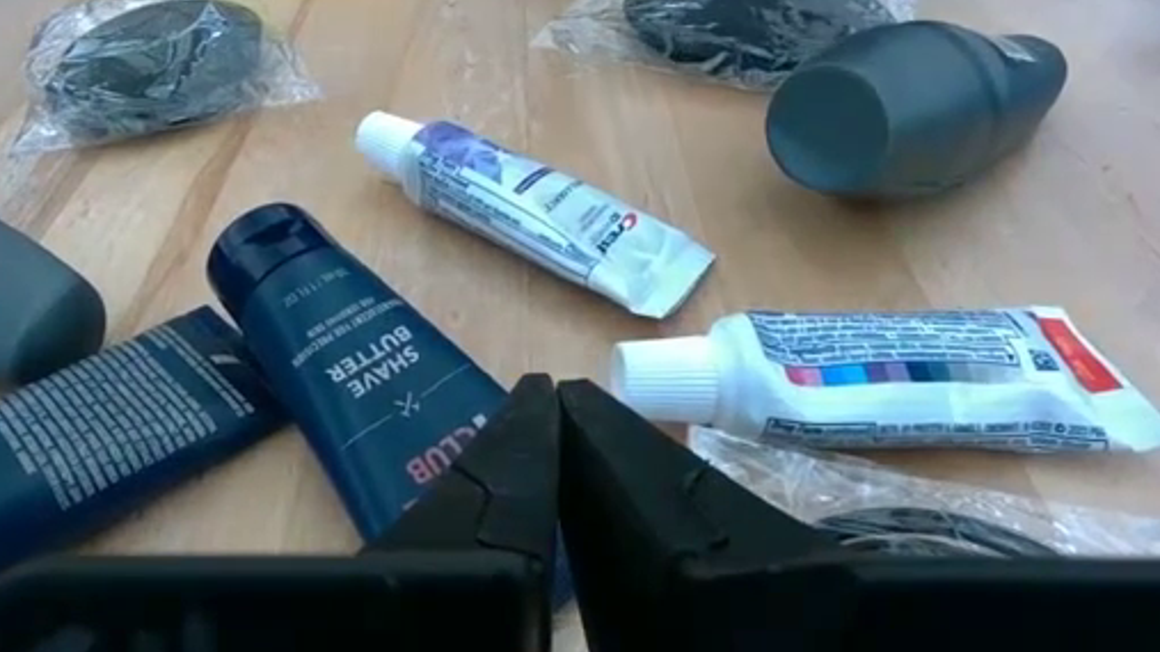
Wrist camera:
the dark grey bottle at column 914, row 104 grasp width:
1.7 inches
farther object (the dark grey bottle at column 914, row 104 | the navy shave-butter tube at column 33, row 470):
the dark grey bottle
